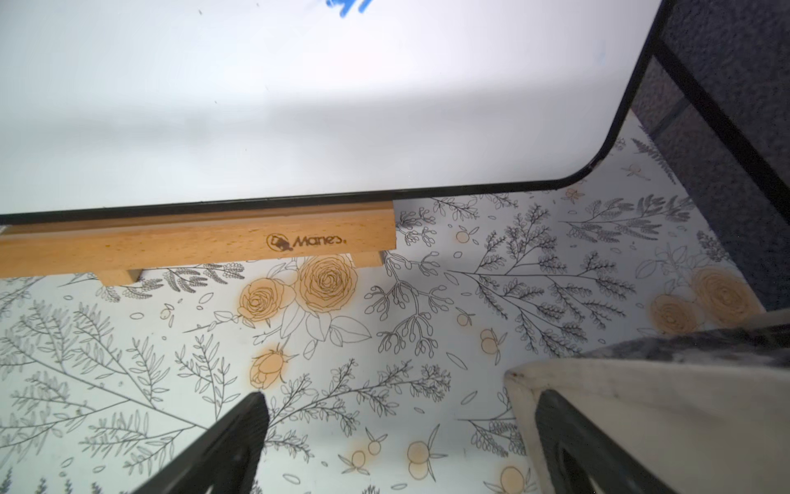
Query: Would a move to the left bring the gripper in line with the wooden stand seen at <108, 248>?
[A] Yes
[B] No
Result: A
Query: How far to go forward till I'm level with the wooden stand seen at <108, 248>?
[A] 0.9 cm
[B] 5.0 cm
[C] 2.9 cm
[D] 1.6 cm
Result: B
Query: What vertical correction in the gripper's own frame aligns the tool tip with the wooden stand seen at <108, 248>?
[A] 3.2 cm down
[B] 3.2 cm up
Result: B
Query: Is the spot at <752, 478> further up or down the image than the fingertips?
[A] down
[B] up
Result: A
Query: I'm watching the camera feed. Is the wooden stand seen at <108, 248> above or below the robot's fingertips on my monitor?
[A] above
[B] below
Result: A
